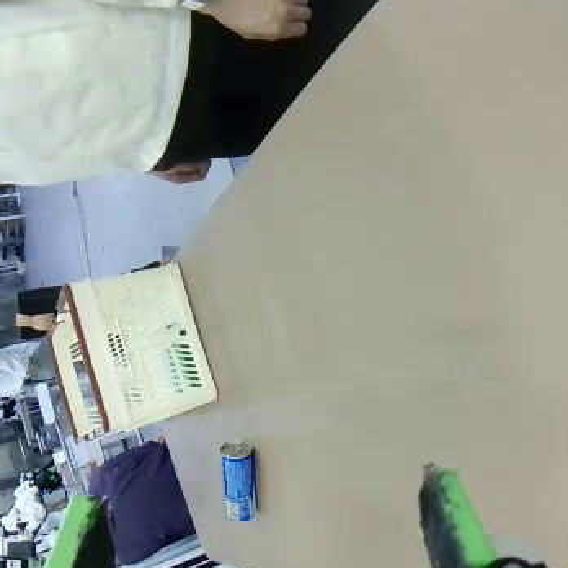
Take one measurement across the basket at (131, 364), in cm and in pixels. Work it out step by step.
Actual size ~ 25.4 cm
Edges: (105, 279), (148, 423)
Apparent size = sqrt((148 - 105)**2 + (423 - 279)**2) = 150 px
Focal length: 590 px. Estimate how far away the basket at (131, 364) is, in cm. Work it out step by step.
Depth = focal length * actual size / apparent size = 590 * 25.4 / 150 = 99.9 cm
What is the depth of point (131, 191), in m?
4.11
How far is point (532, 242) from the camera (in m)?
0.42
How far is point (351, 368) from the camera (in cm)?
65.8
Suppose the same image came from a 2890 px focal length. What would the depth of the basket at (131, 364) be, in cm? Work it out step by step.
Depth = focal length * actual size / apparent size = 2890 * 25.4 / 150 = 489.4 cm
